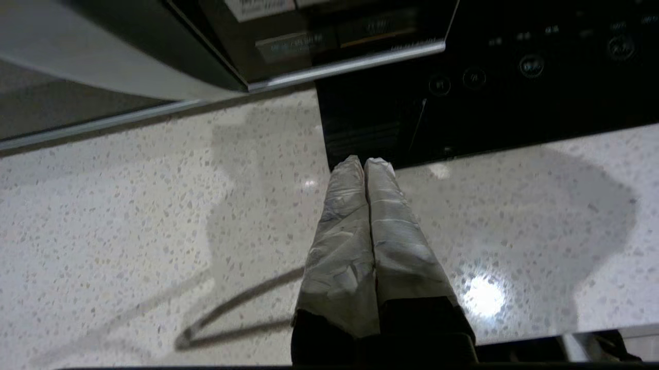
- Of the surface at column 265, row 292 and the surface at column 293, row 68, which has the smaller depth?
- the surface at column 293, row 68
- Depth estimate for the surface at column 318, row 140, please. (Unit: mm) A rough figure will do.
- ~202 mm
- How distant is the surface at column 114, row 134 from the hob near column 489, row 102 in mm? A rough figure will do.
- ~235 mm
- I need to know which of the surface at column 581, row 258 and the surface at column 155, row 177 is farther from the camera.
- the surface at column 155, row 177
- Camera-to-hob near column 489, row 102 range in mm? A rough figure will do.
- ~184 mm
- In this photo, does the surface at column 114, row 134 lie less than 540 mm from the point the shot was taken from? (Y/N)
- Y
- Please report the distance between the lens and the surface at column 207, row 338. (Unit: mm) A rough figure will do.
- ~198 mm
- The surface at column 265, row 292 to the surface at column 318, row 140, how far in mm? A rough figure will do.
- ~95 mm
